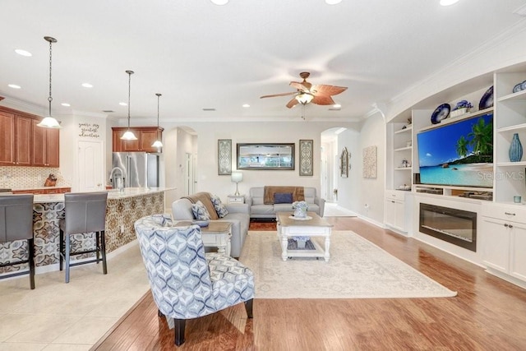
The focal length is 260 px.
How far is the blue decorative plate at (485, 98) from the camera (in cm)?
346.5
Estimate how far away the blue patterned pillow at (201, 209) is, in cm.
360.0
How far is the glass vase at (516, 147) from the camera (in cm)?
300.8
